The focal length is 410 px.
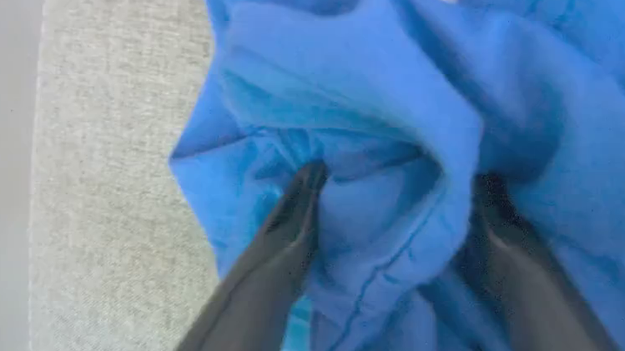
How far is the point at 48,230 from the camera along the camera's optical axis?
171 millimetres

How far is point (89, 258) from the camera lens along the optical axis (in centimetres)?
16.2

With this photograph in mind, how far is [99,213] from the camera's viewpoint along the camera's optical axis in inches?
6.14

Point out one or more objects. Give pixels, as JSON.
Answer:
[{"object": "blue fabric", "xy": [598, 111]}]

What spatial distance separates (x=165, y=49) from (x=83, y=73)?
3.6cm

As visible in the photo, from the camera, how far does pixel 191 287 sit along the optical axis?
14.5 cm

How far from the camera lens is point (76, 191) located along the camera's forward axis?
0.159 metres

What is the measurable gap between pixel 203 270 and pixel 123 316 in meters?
0.041

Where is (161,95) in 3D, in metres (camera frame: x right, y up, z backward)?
(-0.047, 0.026, -0.136)

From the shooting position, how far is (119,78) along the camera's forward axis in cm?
14.3

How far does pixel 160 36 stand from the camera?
13.4 centimetres

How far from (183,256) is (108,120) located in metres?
0.053

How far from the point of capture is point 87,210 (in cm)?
15.9

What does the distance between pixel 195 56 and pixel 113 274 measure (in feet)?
0.277

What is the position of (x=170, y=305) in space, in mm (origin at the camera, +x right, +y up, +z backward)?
(-47, -44, -150)
